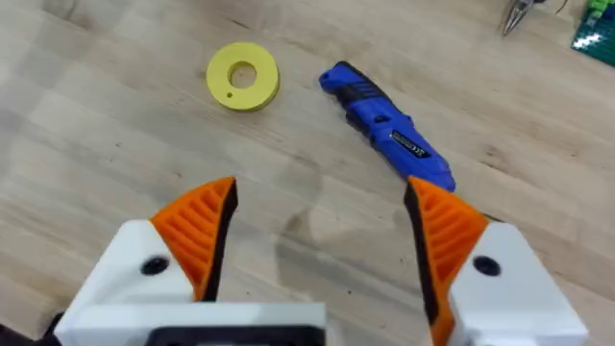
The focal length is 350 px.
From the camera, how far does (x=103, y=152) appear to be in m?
0.438

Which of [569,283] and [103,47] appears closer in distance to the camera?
[569,283]

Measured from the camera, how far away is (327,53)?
18.15 inches

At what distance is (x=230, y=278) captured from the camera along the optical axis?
41.5 centimetres

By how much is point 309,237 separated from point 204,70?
253mm

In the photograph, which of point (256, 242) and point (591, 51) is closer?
point (256, 242)

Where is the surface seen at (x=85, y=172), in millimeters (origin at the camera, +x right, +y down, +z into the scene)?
(-280, 6, 434)

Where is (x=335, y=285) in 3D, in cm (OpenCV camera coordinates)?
(2.9, 14.0, 41.5)

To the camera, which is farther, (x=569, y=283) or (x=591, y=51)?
(x=591, y=51)

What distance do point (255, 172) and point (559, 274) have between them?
38.6 centimetres

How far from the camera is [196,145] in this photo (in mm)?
440

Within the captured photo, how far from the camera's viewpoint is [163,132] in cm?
44.3

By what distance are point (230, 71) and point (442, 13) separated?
292mm

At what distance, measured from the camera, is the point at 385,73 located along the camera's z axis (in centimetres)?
45.7

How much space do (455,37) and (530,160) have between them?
0.186 metres

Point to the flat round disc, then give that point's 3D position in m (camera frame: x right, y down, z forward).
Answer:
[243,76], at (-0.087, -0.117, 0.451)

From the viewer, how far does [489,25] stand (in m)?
0.469

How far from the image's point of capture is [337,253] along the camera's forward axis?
1.382ft

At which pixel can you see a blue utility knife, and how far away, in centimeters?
(386, 125), 40.6 centimeters
